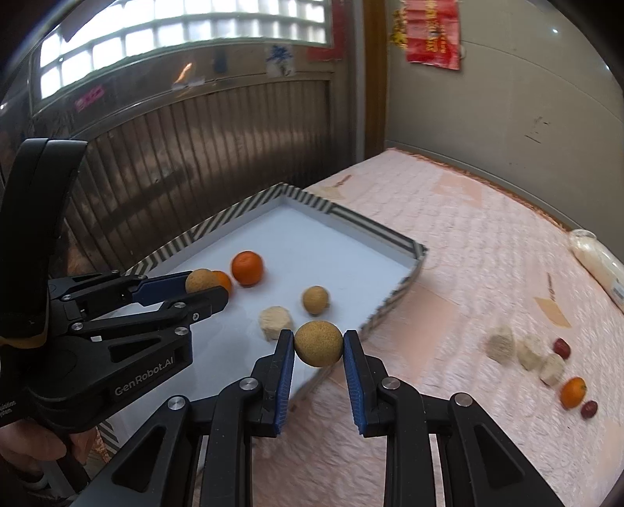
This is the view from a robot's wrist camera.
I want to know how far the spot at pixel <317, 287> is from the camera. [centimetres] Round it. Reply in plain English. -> The camera is 21 centimeters from the spot at pixel <317, 287>.
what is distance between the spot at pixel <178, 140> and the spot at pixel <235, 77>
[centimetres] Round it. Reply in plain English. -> Somewhere around 15 centimeters.
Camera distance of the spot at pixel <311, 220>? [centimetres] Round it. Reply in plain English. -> Around 31 centimeters.
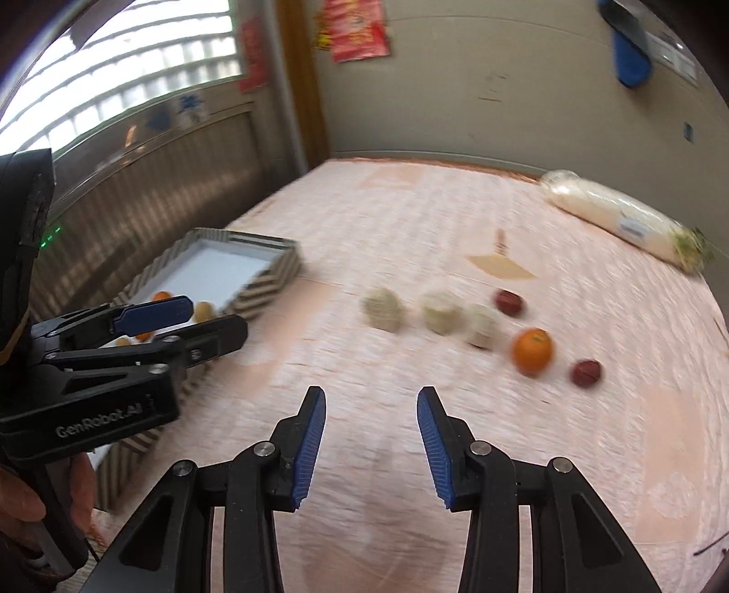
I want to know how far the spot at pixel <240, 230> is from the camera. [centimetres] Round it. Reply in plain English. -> The camera is 40 centimeters from the spot at pixel <240, 230>.
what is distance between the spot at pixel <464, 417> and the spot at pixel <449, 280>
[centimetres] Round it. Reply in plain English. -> Somewhere around 14 centimeters.
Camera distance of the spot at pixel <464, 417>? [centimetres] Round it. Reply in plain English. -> Around 17 centimeters.
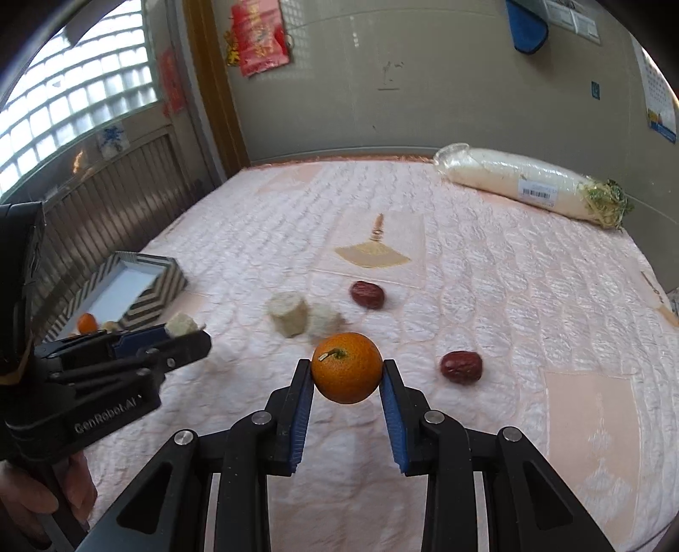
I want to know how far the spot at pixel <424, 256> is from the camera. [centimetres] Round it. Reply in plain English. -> The camera is 24 centimeters from the spot at pixel <424, 256>.
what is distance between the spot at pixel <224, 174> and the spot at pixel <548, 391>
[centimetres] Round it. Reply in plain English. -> Somewhere around 86 centimeters.
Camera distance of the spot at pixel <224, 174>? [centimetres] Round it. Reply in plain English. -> Around 67 centimeters.
